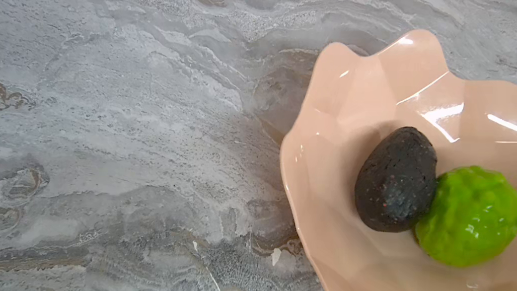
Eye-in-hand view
Which direction must the bright green knobbly round fruit seen at (468, 218) be moved, horizontally, to be centred in the photograph? Format: JSON Answer: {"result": "left"}
Does the black bumpy avocado have to shift right or left so it's in the horizontal middle of the photo? Format: JSON Answer: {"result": "left"}
